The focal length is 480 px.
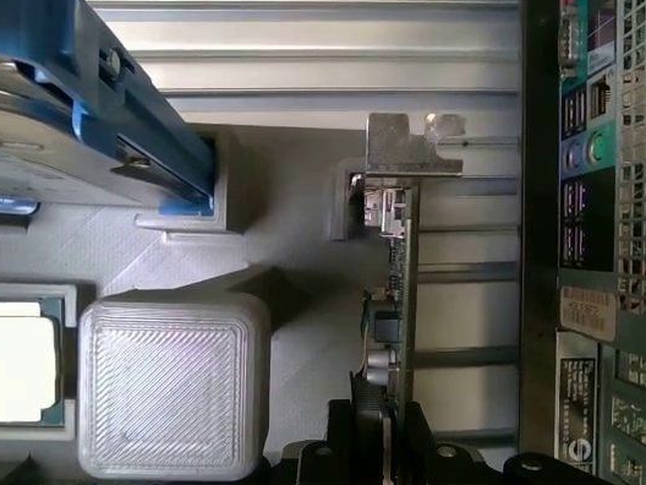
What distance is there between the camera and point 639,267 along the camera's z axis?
151 mm

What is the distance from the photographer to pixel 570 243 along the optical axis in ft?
0.627

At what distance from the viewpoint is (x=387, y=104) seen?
0.220 meters

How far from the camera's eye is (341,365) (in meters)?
0.212

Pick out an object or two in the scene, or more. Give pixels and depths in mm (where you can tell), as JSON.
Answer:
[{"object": "CPU", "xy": [3, 360], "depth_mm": 195}, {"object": "grey block", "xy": [174, 386], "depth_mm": 73}, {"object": "gpu", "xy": [397, 276]}]

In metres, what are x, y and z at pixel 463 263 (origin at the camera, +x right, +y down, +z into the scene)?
(0.064, 0.010, 0.217)

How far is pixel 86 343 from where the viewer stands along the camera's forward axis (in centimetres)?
7.3

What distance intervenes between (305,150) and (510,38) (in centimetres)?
10.6

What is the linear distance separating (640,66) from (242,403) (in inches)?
6.35

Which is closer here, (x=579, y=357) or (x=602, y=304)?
(x=602, y=304)

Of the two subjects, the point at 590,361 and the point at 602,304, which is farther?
the point at 590,361

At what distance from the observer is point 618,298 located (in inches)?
6.34

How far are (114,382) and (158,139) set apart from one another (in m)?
0.066

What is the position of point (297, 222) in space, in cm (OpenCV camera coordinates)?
(-1.1, -0.9, 21.4)

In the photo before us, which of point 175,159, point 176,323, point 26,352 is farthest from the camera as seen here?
point 26,352

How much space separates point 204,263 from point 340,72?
105mm

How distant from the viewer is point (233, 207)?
185mm

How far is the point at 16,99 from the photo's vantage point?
0.265 feet
